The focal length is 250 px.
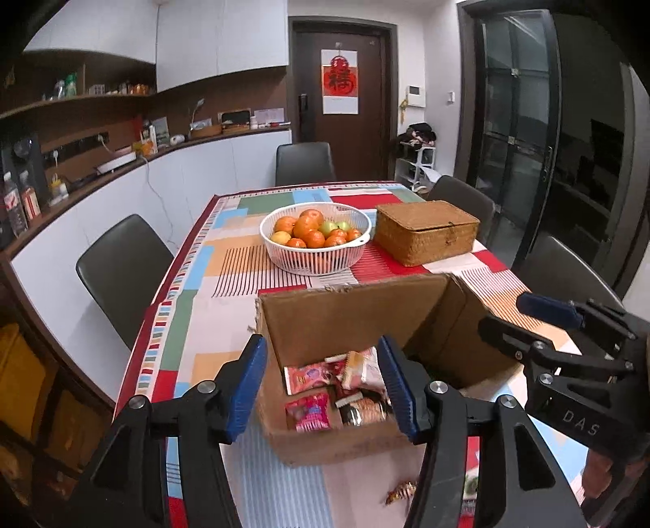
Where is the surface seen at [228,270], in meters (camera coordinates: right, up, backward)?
(-0.211, 0.013, -0.537)

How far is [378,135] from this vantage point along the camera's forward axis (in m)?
2.083

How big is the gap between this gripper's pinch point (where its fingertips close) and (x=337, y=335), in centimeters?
16.7

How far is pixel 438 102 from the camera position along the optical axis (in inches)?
61.20

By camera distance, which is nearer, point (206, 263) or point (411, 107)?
point (206, 263)

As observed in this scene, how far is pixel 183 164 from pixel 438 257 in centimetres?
183.1

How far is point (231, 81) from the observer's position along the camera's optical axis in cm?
143.4

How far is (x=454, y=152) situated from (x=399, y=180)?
2.133 ft

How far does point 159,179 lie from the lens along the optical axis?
1229 mm

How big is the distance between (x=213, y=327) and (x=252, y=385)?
349 millimetres

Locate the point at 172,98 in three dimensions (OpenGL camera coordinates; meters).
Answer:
(-1.245, 1.471, -1.387)

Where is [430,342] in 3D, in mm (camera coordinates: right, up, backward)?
(156, -95, -327)

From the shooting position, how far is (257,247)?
2.016 feet

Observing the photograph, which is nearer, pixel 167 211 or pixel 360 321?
pixel 360 321

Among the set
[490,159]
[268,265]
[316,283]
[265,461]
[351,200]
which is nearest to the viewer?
[265,461]

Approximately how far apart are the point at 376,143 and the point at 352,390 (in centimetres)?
239.0

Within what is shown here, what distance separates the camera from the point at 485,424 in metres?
0.063

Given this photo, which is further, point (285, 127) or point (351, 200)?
point (285, 127)

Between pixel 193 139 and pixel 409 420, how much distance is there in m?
2.099

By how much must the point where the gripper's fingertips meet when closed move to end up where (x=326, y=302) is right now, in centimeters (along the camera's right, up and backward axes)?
(0.4, 0.8, -12.6)

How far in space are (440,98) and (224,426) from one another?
231.9cm

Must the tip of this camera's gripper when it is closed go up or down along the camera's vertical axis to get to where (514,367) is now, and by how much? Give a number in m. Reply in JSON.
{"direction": "down", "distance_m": 0.045}

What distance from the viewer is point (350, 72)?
1.681 meters

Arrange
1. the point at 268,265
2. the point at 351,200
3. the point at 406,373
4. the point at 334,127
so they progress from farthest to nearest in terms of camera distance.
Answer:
1. the point at 334,127
2. the point at 351,200
3. the point at 268,265
4. the point at 406,373

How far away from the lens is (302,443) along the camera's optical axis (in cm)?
14.8

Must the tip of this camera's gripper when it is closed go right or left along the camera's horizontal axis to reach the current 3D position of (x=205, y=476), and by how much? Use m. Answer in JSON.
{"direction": "left", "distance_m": 0.030}

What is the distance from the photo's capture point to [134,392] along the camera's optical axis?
27.8 cm
